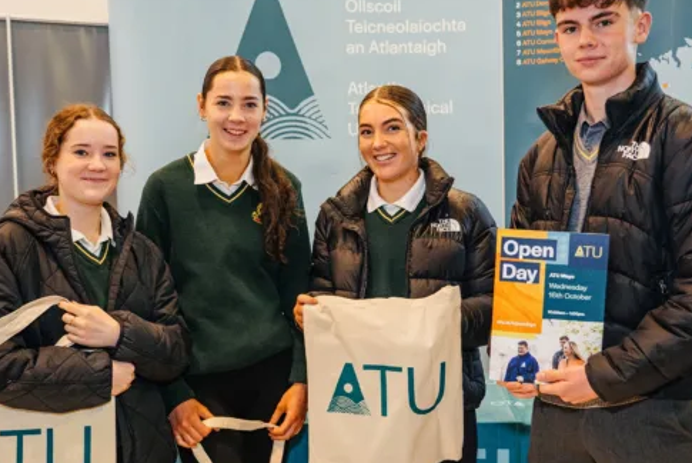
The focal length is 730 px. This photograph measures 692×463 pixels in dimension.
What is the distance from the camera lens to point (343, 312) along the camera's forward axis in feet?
6.24

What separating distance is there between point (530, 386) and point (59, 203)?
4.10ft

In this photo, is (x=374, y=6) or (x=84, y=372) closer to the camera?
(x=84, y=372)

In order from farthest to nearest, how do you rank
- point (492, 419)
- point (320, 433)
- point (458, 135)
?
point (458, 135) → point (492, 419) → point (320, 433)

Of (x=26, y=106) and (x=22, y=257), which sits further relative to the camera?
(x=26, y=106)

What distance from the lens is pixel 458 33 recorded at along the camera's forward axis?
3202 mm

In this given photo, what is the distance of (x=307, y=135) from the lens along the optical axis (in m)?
3.19

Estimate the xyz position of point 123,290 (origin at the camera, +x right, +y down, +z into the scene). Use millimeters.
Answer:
(-554, 147, 1817)

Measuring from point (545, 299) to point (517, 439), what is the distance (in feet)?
4.05

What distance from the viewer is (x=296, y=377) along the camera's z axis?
2.12m

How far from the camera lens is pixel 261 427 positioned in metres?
2.12

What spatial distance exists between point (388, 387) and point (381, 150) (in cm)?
63

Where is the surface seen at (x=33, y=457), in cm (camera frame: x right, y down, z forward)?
(-72, 52, 168)

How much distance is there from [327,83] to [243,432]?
5.32 ft

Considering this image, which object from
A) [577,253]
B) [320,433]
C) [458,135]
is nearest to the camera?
[577,253]

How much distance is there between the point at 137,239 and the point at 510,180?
1907 millimetres

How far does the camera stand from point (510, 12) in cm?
319

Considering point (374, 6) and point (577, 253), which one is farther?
point (374, 6)

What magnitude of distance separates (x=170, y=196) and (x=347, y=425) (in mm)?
818

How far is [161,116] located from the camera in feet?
9.86

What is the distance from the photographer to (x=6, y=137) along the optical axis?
137 inches

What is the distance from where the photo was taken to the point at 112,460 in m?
1.74

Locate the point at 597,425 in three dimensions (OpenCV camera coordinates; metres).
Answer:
(0.58, 0.45, 1.67)
